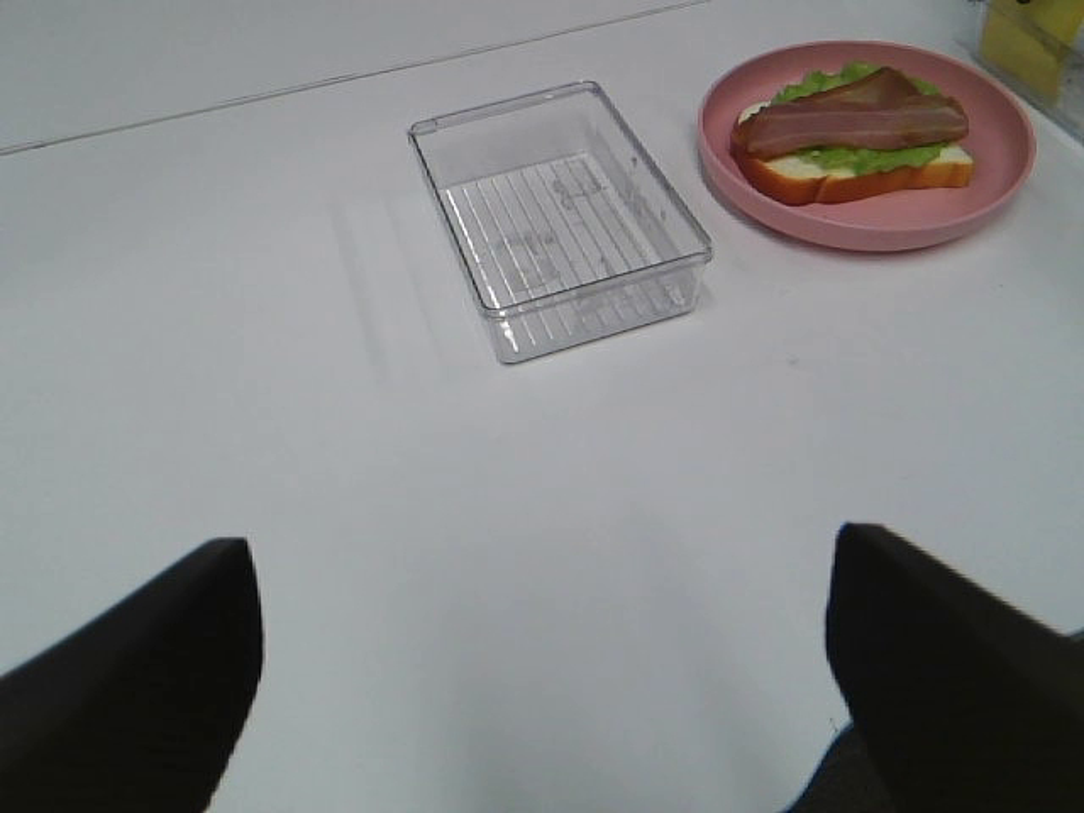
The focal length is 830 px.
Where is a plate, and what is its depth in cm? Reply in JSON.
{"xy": [912, 219], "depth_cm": 52.6}
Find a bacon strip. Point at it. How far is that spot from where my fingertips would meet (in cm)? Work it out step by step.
Where the fingertips would meet: pixel (538, 589), depth ≈ 12.1 cm
Bacon strip: pixel (878, 110), depth ≈ 54.8 cm
Ahead = object depth − fingertip depth = 54.8 − 12.1 = 42.7 cm
Right of the fingertips ≈ 22.0 cm
Down from the fingertips ≈ -20.0 cm
Straight-line distance = √(ahead² + right² + down²) = √(42.7² + 22.0² + (-20.0)²) = 52.0 cm
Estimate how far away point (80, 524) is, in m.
0.420
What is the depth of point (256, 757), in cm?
34.2
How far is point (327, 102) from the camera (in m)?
0.660
